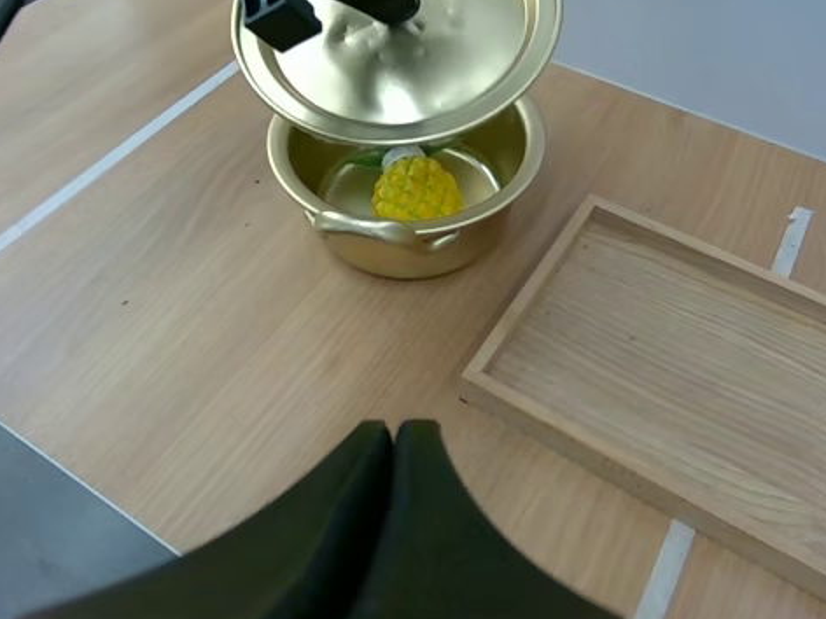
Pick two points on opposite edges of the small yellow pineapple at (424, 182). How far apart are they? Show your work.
True size ~ 4.7 cm
Edges: (377, 182), (455, 182)
Size in the image = 455 - 377 = 78 px
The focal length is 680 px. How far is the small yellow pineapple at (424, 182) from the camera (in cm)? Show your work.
Depth = focal length * true size / size in the image = 680 * 4.7 / 78 = 41.0 cm
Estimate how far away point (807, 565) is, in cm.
30.5
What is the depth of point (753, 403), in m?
0.370
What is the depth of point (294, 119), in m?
0.338
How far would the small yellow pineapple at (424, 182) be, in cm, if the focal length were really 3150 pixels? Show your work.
Depth = focal length * true size / size in the image = 3150 * 4.7 / 78 = 189.8 cm
